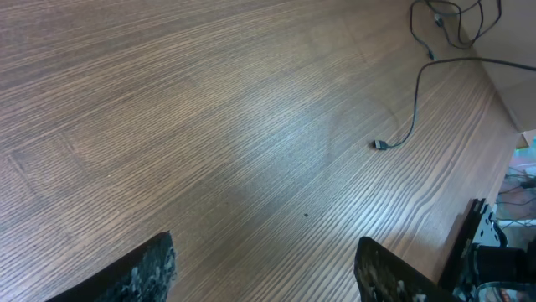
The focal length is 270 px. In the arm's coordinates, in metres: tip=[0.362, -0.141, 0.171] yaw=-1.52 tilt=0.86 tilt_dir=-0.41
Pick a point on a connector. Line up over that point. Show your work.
Connector: pixel (380, 145)
Spot straight below the gripper: (174, 237)
Offset right in the image ≈ 0.308 m
Offset up in the image ≈ 0.142 m
Image right, in the arm's axes = (cos(yaw), sin(yaw)) = (cos(-1.52), sin(-1.52)) = (0.051, -0.999)
Image up, in the arm's axes = (-sin(yaw), cos(yaw)) = (0.999, 0.051)
Move = offset right · image right + offset up · image up = 0.308 · (0.051, -0.999) + 0.142 · (0.999, 0.051) = (0.158, -0.300) m
Goal = tip + move = (0.362, -0.141) + (0.158, -0.300) = (0.520, -0.441) m
Length of the move = √(0.158² + (-0.300)²) = 0.339 m
Already lined up (within 0.02 m)? 0.339 ≥ 0.02, so no
